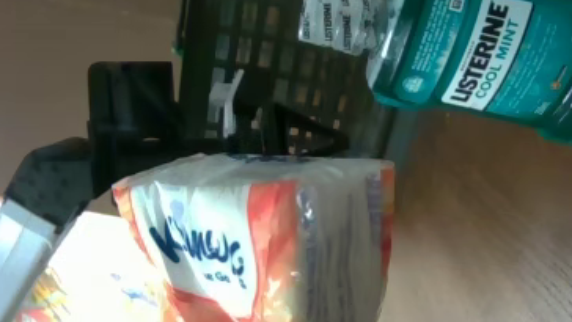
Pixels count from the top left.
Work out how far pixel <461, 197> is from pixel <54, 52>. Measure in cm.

84.9 cm

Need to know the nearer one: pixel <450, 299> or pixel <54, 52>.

pixel <450, 299>

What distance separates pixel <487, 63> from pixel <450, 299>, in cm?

24.5 cm

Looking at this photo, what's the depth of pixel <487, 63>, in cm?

24.6 cm

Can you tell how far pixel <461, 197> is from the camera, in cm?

43.8 cm

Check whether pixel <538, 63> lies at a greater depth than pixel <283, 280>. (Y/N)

Y

